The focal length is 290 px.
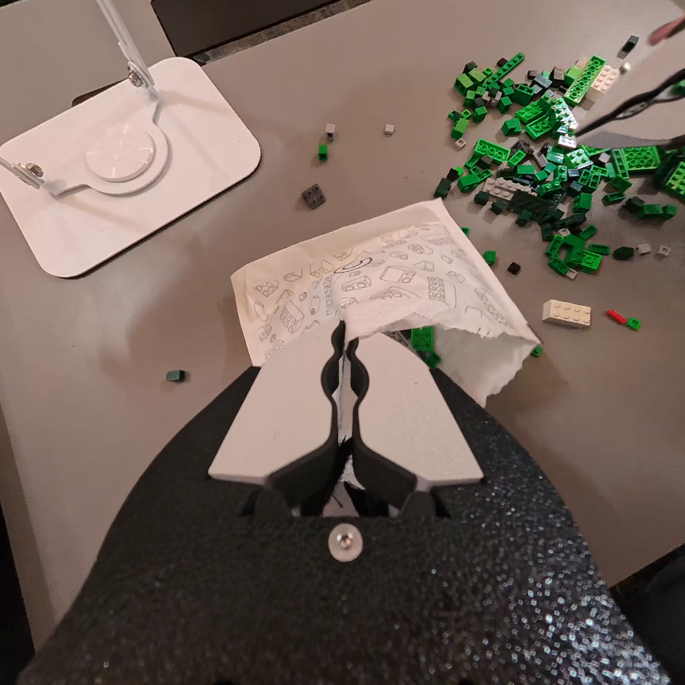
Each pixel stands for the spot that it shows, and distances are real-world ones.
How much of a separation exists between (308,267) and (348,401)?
0.12 metres

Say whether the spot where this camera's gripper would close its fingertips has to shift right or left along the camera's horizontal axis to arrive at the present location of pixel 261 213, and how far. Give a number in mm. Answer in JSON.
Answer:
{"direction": "left", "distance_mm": 77}

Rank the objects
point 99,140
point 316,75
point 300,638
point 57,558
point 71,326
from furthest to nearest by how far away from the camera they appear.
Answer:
point 316,75
point 99,140
point 71,326
point 57,558
point 300,638

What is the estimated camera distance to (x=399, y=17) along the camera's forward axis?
314 millimetres

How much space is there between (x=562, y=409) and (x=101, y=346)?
0.39 metres

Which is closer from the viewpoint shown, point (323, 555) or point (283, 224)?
point (323, 555)

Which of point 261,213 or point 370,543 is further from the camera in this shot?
point 261,213

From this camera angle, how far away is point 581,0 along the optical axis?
12.42 inches

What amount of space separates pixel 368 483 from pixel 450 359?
0.459 feet

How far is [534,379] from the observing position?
0.780ft

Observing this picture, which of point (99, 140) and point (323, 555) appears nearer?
point (323, 555)

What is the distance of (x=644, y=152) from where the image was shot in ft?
0.90

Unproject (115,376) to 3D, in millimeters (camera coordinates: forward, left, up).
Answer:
(241, 190, -28)

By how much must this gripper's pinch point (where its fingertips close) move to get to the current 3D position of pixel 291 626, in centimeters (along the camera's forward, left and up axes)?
(-10.3, 0.8, -4.9)

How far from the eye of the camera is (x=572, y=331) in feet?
0.81

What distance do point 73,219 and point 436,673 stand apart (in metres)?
0.38

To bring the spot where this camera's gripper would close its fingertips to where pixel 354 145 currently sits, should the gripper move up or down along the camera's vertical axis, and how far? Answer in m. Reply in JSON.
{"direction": "up", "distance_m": 0.186}

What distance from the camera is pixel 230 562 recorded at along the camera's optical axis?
0.05m

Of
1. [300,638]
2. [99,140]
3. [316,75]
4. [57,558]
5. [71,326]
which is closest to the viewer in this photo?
[300,638]

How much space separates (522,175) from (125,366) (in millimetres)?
394

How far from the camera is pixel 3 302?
254mm

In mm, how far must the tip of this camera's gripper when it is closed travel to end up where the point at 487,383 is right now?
99

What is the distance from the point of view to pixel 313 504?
220 mm

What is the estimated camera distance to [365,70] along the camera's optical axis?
0.987 ft

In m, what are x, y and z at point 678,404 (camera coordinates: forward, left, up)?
(0.232, -0.272, -0.050)

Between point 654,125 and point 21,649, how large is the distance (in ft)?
1.84

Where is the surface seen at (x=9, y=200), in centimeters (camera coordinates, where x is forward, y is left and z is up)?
(26.9, 31.3, 13.3)
